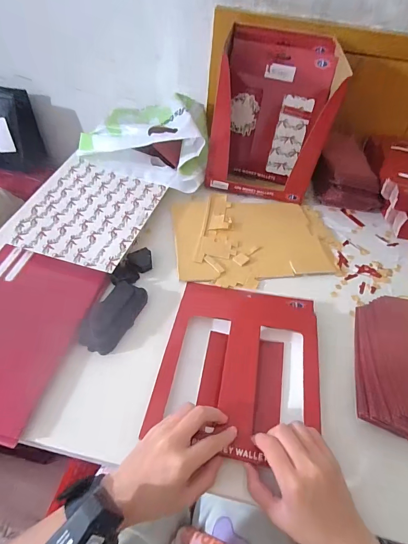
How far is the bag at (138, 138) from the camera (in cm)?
69.3
